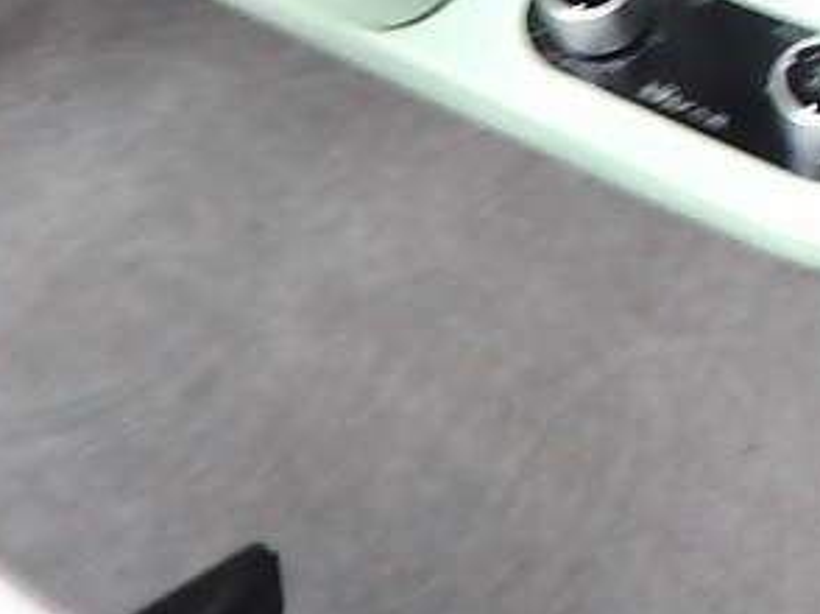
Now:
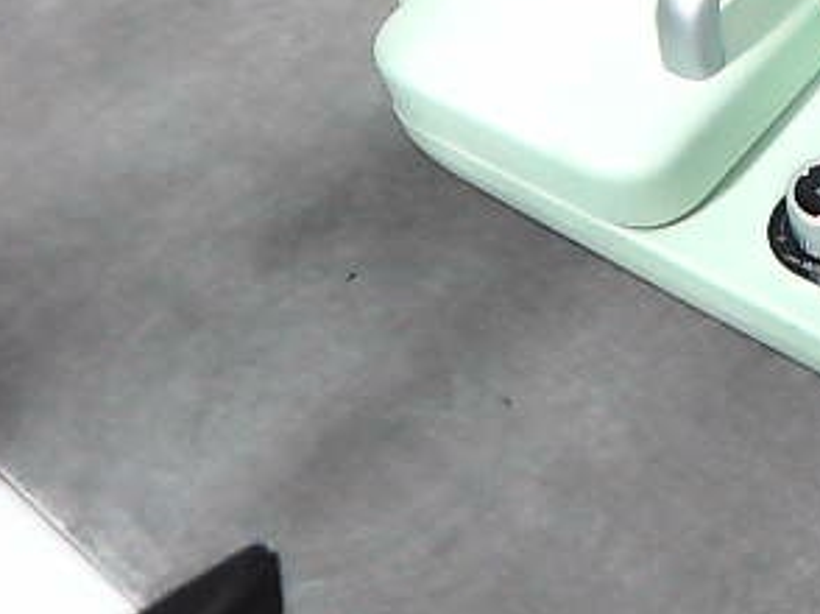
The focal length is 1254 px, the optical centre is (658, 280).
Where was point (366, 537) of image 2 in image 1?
[112, 387]
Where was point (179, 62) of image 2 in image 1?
out of view
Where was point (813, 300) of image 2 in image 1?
[577, 98]
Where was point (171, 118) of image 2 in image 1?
out of view
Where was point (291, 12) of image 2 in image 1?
out of view
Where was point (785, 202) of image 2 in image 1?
out of view
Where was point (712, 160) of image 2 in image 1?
out of view
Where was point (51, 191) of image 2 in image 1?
out of view
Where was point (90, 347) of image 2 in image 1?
out of view
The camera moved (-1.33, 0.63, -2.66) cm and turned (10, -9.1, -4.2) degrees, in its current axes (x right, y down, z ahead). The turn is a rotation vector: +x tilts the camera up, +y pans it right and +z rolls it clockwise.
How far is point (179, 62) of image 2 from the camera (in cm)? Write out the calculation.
Same point in image 1: out of view, so can't triangulate
Depth ≈ 68.2 cm
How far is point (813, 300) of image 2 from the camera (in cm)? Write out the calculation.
Same point in image 1: (577, 98)
Lens distortion: small
Without the rotation = (577, 98) rotated by (-10, 9.1, 4.2) degrees = (782, 320)
Parallax in x = 782 - 813 = -31 px
Pixels from centre = 782 - 658 = 124 px
Depth = (focal length · move right - pixels from centre · move ahead) / parallax = (1254 · (-1.33) - 124 · (-2.66)) / (-31) = (-1667.82 - (-329.84)) / (-31) = -1337.98 / (-31) = 43.2 cm
